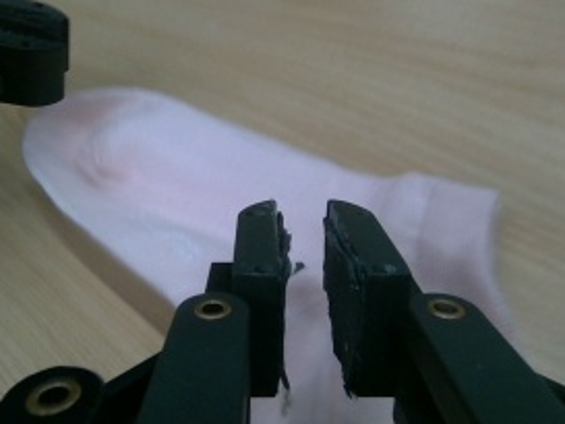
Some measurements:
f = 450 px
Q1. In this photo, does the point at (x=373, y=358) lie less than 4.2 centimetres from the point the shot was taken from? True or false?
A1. false

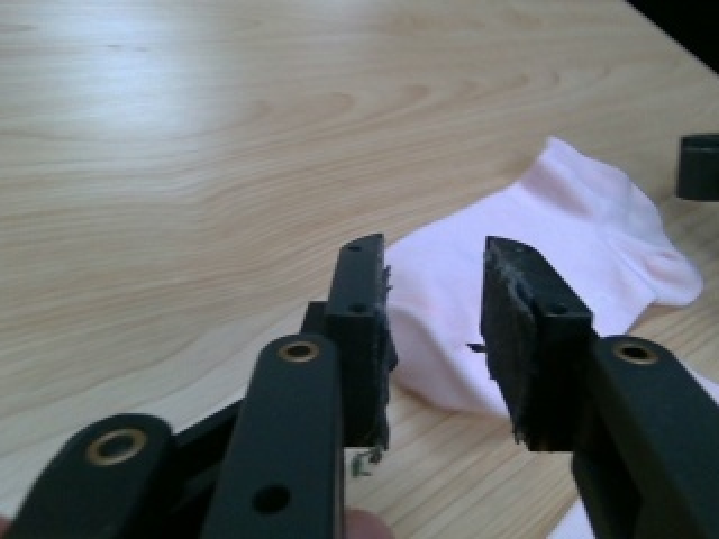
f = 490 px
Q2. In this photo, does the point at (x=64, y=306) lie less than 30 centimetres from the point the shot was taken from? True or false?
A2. true

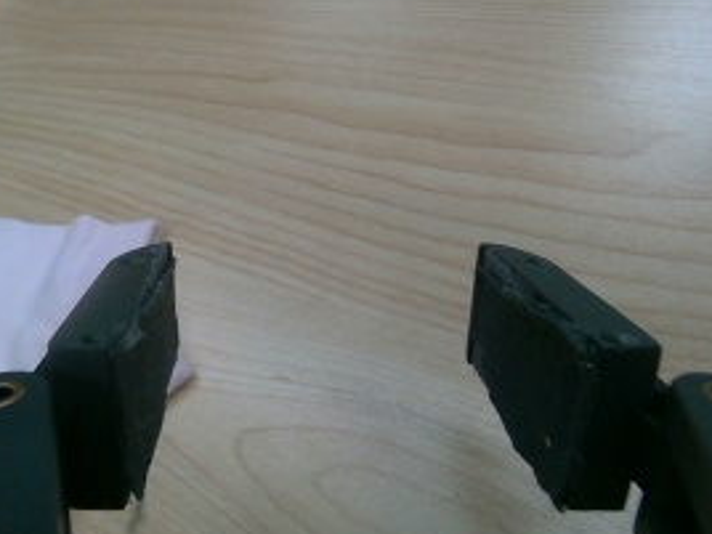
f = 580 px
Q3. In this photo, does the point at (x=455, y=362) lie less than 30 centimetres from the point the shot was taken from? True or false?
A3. true

